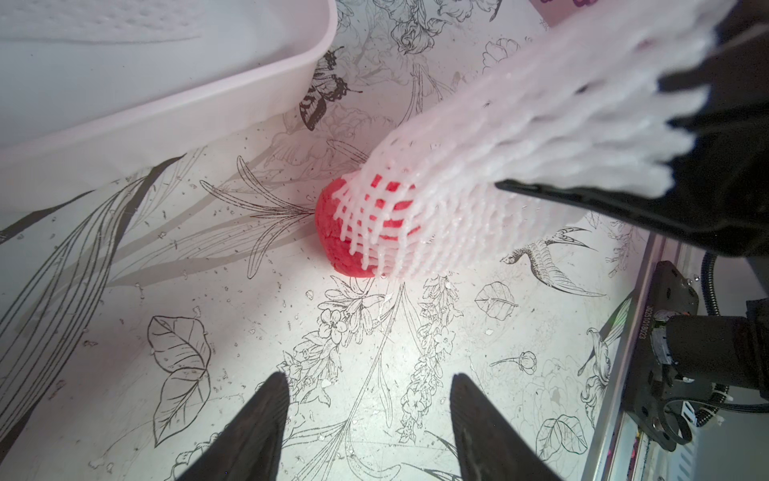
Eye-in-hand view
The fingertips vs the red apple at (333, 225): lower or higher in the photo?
lower
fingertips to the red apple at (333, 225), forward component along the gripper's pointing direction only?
7.9 centimetres
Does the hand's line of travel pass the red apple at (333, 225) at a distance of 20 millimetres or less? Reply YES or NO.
NO
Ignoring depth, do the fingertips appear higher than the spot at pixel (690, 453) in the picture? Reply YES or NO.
YES
